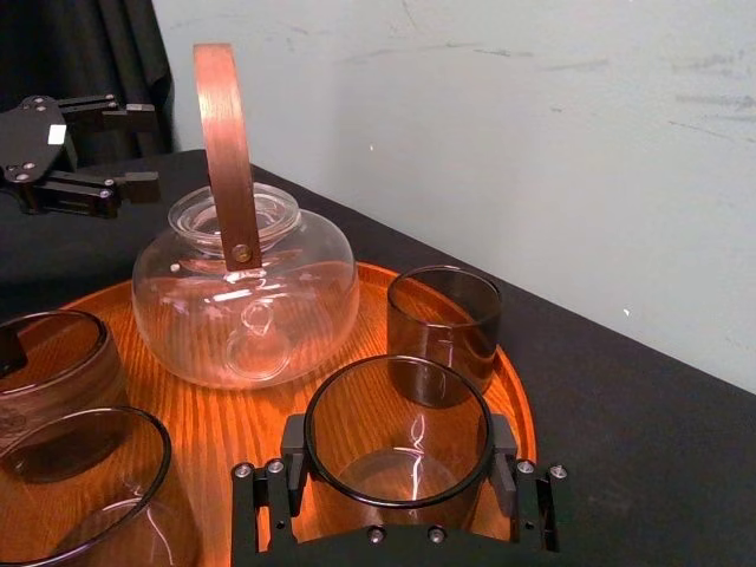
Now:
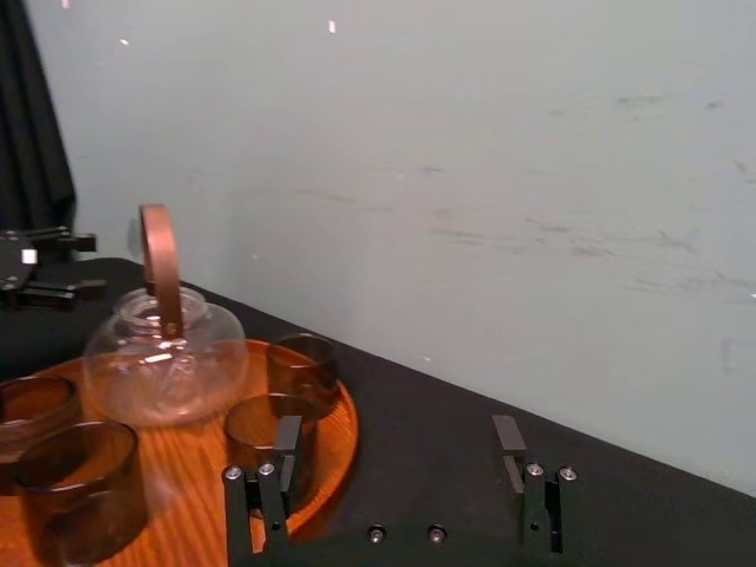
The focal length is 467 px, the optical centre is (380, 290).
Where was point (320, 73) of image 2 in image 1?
out of view
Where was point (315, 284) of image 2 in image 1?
[452, 185]
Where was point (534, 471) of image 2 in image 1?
on the gripper
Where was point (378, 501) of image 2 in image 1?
out of view
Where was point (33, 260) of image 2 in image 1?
[61, 140]
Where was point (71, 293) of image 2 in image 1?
[109, 191]
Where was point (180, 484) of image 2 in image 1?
hidden
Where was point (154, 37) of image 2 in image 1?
out of view
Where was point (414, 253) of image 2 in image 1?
[628, 139]
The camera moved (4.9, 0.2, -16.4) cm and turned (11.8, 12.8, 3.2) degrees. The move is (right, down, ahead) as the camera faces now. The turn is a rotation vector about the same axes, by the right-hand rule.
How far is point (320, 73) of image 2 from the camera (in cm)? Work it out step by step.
Same point in image 1: out of view, so can't triangulate
Estimated depth ≈ 53.0 cm
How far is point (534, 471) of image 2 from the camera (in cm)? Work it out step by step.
Same point in image 1: it moves with the camera, so can't triangulate
Estimated depth ≈ 15.1 cm
